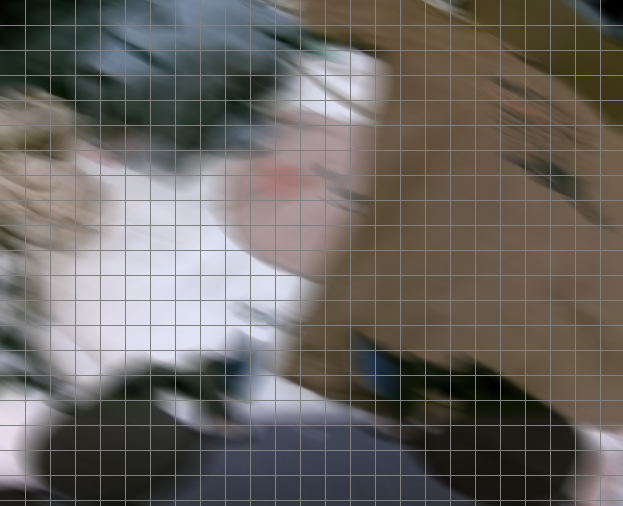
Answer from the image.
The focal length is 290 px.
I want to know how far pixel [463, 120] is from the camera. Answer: 0.26 m
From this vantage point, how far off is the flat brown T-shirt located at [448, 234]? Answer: 0.22 m
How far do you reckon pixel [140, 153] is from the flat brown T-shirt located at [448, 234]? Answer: 0.32 m
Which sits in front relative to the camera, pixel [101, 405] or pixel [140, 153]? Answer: pixel [101, 405]
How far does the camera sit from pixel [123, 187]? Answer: 0.23 m
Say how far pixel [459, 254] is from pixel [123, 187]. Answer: 0.32 m
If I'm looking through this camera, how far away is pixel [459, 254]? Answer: 0.22 m
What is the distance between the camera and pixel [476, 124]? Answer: 0.26 m
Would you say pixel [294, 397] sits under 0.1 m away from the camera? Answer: no
